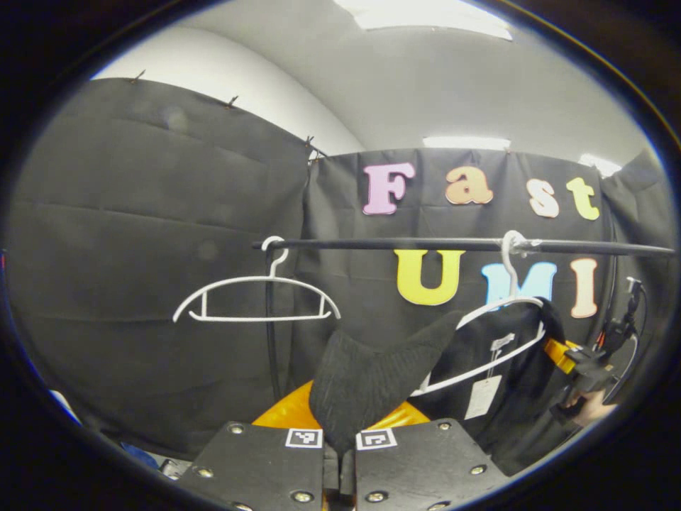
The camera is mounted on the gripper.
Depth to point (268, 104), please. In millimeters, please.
The camera is 1319 millimeters from point (268, 104).
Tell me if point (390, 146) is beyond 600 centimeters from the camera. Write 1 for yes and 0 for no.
0
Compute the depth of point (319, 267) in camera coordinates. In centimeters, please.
It's 120.8 centimeters away.
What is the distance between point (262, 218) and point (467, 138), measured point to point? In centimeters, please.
About 281.6 centimeters.
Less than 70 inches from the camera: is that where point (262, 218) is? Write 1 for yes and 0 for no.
1
